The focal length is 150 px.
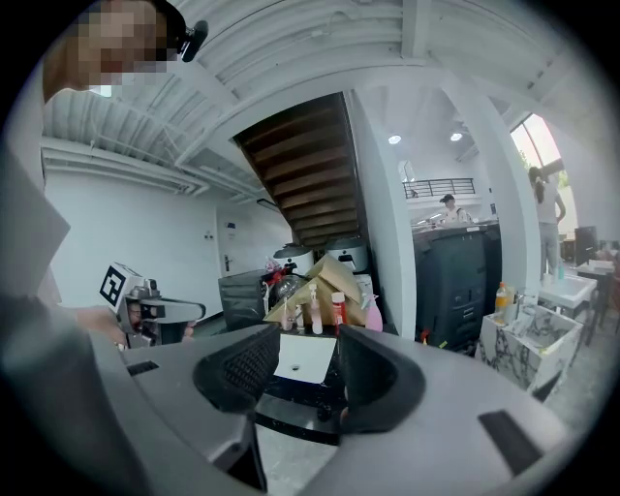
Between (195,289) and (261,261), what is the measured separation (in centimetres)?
188.9

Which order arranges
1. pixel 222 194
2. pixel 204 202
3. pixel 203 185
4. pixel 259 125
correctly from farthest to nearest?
pixel 222 194
pixel 204 202
pixel 203 185
pixel 259 125

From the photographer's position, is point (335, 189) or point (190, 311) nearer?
point (190, 311)

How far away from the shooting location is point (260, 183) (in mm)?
2733

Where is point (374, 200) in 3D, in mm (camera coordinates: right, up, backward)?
(716, 564, -1524)

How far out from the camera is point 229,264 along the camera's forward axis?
9.062ft

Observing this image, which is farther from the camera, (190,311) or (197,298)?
(197,298)

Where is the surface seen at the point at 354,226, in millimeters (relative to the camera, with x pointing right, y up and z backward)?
(837, 462, -2754)

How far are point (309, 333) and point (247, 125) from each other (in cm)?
196.7

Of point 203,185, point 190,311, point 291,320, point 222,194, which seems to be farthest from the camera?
point 222,194

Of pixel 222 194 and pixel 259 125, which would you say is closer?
pixel 259 125

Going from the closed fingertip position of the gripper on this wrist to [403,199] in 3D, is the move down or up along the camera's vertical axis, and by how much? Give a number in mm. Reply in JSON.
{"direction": "up", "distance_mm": 389}

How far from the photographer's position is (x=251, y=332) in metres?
0.081

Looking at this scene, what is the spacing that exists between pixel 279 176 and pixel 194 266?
1996 mm

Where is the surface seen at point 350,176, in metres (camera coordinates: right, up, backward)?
(0.555, 1.040, -1.906)

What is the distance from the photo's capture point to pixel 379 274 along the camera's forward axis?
1.946m

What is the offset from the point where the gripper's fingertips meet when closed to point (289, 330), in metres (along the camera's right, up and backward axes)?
(-0.120, -0.415, -0.667)

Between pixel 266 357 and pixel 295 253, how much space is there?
179.2 centimetres

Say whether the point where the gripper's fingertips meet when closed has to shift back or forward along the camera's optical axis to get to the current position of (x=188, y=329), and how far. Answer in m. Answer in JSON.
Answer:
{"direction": "forward", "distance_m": 0.090}

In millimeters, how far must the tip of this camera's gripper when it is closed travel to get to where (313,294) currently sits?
655

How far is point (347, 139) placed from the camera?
1.481 meters

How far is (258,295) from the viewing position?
1078 mm

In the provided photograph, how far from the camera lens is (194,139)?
115.2 cm

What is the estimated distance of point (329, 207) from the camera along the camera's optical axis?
243.0 cm

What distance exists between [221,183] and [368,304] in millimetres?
2706

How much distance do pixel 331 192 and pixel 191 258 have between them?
252.2 cm

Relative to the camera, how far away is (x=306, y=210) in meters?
2.541
